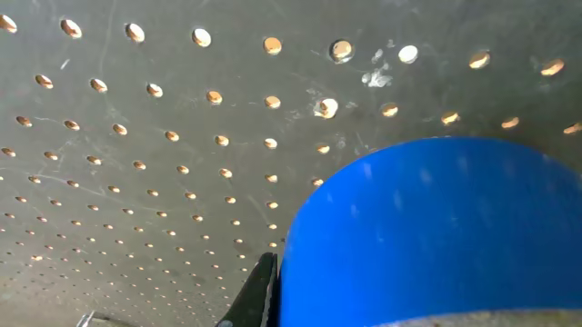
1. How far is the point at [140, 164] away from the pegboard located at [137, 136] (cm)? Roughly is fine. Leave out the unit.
2
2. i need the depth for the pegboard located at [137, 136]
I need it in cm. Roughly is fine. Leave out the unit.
11
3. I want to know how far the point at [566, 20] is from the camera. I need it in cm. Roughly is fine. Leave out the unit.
7
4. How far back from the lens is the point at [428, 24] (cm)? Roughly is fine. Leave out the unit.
7
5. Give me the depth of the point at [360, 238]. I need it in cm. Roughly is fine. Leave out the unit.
6
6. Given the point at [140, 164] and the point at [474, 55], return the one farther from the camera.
point at [140, 164]
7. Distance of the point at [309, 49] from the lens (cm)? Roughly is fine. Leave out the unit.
8
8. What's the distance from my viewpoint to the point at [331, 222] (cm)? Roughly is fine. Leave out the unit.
7
